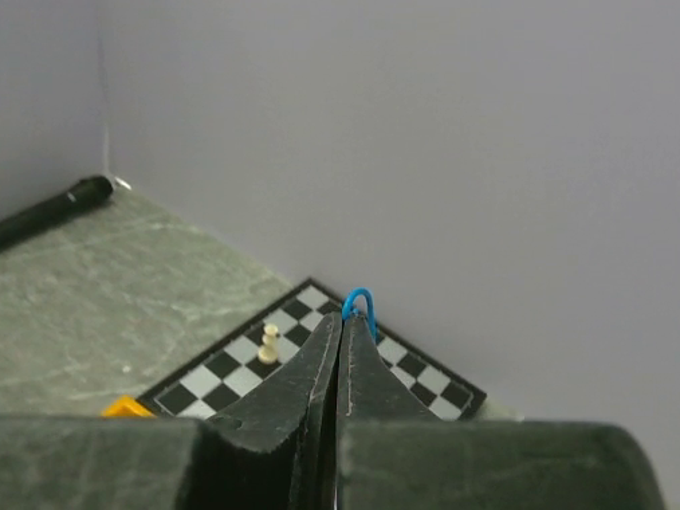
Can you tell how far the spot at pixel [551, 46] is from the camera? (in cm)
Roughly 50.3 cm.
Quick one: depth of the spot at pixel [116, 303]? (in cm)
Roughly 74.2 cm.
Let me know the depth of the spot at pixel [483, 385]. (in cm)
Roughly 73.2 cm.
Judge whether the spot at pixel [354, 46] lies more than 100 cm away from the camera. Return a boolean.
False
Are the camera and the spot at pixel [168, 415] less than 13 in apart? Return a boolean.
False
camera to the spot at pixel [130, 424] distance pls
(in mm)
Roughly 34 mm.
